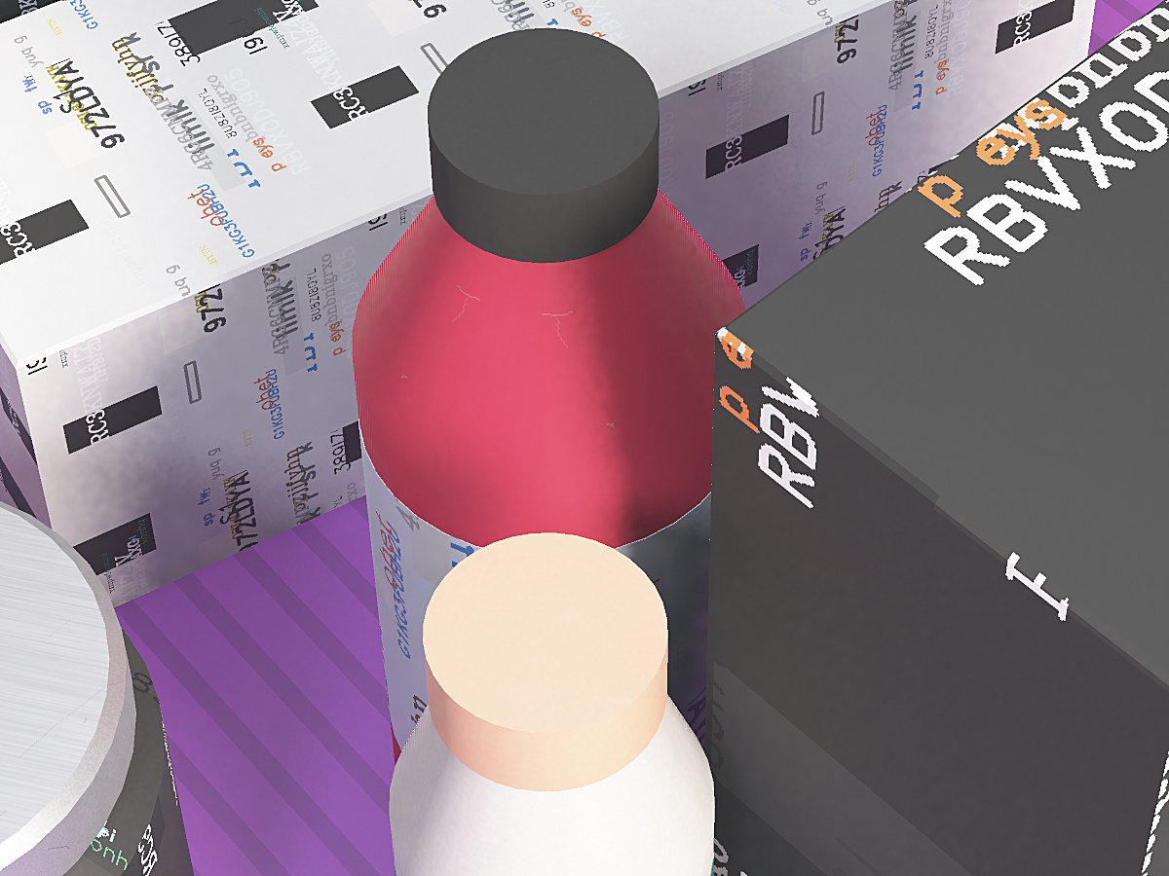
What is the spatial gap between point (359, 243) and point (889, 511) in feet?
0.548

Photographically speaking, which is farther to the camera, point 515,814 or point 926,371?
point 515,814

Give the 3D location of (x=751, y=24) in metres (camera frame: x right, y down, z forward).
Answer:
(0.028, -0.068, 0.554)

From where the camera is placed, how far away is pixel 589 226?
431mm

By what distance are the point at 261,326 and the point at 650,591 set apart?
0.139m

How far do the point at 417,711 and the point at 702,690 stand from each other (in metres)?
0.044

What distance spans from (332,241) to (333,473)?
56mm

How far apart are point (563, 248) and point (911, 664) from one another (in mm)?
73

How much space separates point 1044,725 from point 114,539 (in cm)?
21.2

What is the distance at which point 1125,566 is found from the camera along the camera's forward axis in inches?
14.58

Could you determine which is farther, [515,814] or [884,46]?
[884,46]

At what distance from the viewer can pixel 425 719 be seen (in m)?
0.429

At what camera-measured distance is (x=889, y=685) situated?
41.0cm

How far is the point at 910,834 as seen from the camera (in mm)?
429

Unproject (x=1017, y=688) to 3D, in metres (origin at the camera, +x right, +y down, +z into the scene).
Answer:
(0.050, 0.029, 0.387)

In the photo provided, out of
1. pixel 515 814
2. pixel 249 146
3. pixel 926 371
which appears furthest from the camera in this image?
pixel 249 146

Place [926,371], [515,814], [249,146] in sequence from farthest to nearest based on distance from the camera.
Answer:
1. [249,146]
2. [515,814]
3. [926,371]

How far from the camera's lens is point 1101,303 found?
1.294ft

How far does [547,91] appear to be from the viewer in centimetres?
43.6

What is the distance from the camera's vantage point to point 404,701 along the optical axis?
0.514 meters

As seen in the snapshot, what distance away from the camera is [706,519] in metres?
0.473

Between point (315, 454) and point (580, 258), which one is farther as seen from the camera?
point (315, 454)

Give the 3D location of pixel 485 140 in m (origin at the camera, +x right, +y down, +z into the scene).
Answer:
(-0.013, -0.038, 0.430)
